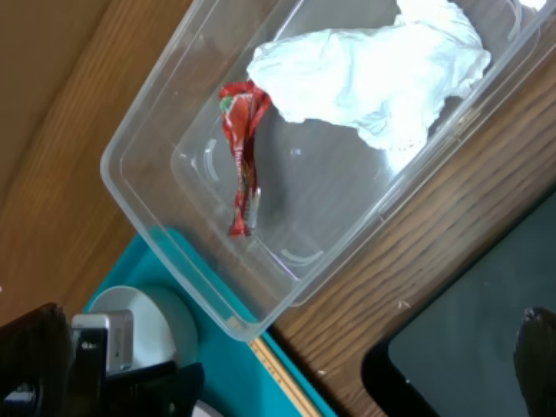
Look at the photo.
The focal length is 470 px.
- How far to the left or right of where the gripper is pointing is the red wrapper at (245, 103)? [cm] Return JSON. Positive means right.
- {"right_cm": -4.1}
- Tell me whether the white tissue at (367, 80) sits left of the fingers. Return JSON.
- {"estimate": false}
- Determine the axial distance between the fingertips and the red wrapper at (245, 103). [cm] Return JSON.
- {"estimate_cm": 30.8}
